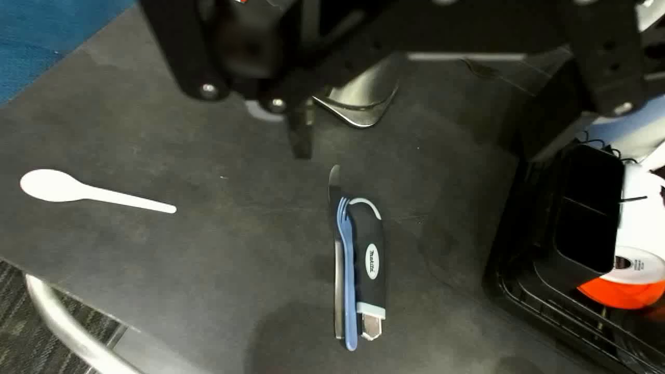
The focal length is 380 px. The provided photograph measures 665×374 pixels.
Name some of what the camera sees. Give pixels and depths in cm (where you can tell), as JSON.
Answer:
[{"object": "dark counter", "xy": [234, 291]}, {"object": "black open box", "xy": [590, 218]}, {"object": "knife", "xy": [338, 286], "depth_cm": 39.6}, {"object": "white spoon", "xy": [54, 186]}]

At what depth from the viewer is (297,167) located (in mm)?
455

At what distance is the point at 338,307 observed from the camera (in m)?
0.39

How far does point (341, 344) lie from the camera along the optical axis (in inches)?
14.81

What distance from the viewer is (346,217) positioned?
428 millimetres

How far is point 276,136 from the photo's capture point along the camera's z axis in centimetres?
46.5

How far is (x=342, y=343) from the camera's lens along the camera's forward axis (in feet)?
1.24

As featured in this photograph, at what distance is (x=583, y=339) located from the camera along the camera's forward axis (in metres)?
0.42
